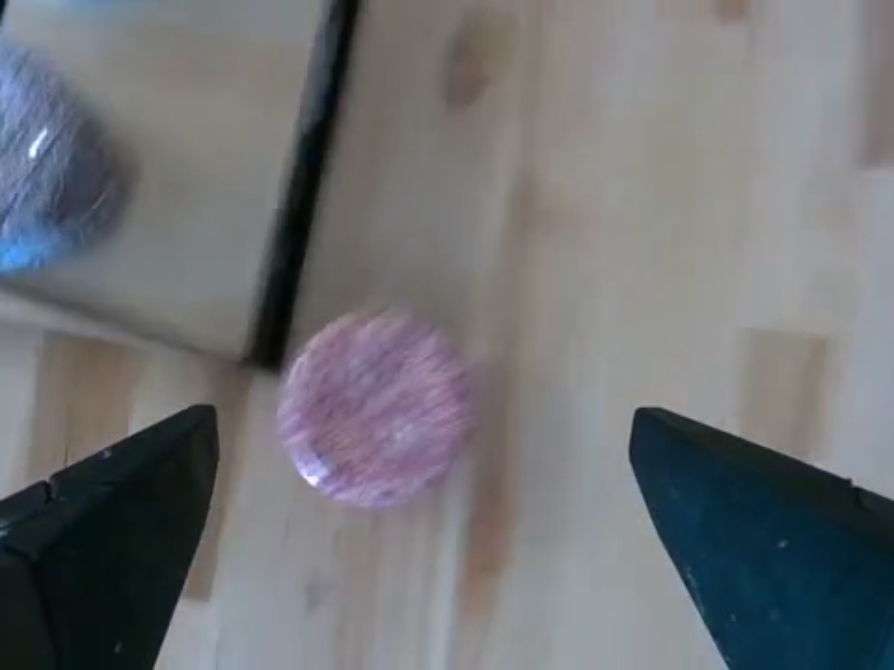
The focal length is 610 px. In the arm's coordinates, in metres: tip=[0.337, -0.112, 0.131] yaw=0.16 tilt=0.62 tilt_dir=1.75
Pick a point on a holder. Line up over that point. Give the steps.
Holder: pixel (377, 404)
Where the gripper would land: (408, 473)
Error right in the image ≈ -0.010 m
Error up in the image ≈ 0.022 m
Image right, in the arm's axes = (cos(yaw), sin(yaw)) = (cos(0.16), sin(0.16)) = (0.987, 0.159)
Image up, in the arm's axes = (-sin(yaw), cos(yaw)) = (-0.159, 0.987)
Move = error right · image right + error up · image up = -0.010 · (0.987, 0.159) + 0.022 · (-0.159, 0.987) = (-0.013, 0.020) m
Target = tip + move = (0.337, -0.112) + (-0.013, 0.020) = (0.324, -0.092) m
Distance to move = √((-0.013)² + 0.020²) = 0.024 m
Lined up before moving (within 0.02 m)? 0.024 ≥ 0.02, so no
